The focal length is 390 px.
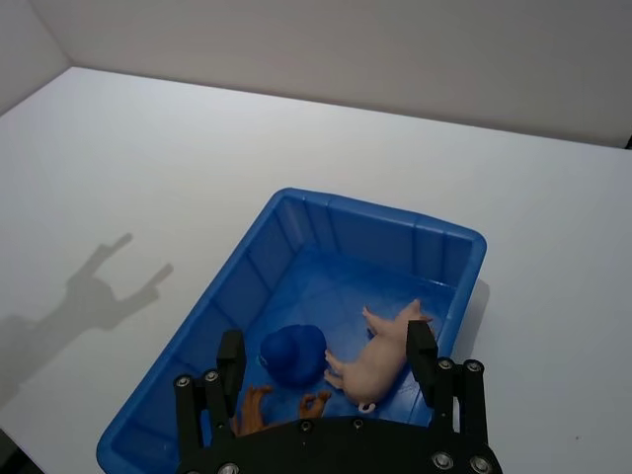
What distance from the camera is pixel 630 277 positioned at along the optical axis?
302mm

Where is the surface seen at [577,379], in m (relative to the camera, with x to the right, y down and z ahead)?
(0.184, 0.099, 0.269)

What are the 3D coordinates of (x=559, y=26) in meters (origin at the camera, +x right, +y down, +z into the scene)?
(0.213, -0.184, 0.334)

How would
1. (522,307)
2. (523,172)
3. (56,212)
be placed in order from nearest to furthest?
(522,307) → (523,172) → (56,212)

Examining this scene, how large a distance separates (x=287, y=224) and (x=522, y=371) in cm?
21.9

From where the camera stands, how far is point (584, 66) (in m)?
0.35

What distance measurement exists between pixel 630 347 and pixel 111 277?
0.47m

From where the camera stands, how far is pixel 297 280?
36.3 centimetres

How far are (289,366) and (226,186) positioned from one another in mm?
256

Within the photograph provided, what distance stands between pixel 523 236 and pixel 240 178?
1.038 feet

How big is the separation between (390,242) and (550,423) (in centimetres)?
16.5

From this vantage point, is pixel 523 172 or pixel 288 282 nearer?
pixel 288 282

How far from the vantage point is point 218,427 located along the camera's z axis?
126 millimetres

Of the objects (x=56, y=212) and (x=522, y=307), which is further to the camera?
(x=56, y=212)

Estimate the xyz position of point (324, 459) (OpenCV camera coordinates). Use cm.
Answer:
(0.3, 5.8, 10.1)

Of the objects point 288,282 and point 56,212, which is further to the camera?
point 56,212

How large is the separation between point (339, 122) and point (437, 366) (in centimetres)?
40.4

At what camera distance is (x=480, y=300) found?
0.32 metres

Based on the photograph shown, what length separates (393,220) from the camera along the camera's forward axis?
0.30 metres

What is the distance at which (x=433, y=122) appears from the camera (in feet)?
1.50

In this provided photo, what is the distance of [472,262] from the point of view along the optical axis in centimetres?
26.0

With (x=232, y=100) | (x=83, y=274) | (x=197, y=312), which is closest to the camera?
(x=197, y=312)

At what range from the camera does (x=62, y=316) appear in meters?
0.41
